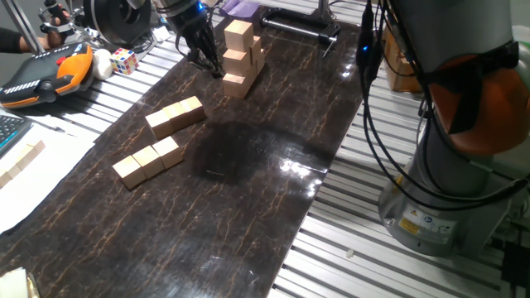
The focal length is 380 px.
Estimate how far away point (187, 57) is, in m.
0.738
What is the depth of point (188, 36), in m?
0.727
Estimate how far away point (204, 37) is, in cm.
75.4
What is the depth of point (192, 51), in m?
0.737
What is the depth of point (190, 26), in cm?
71.3
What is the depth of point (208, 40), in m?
0.781
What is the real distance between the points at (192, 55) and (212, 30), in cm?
10.6
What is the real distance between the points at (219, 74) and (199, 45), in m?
0.090
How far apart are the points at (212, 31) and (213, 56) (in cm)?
5.2
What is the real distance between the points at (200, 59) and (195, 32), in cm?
5.2
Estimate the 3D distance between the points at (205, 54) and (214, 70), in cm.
4.5
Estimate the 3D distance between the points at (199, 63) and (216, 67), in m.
0.061
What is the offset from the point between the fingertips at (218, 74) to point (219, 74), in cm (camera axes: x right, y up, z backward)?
0.5, -0.5, 1.4
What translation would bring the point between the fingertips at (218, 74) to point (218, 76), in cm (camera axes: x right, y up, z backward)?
0.2, -0.9, 1.7
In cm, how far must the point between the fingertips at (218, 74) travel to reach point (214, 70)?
2.9
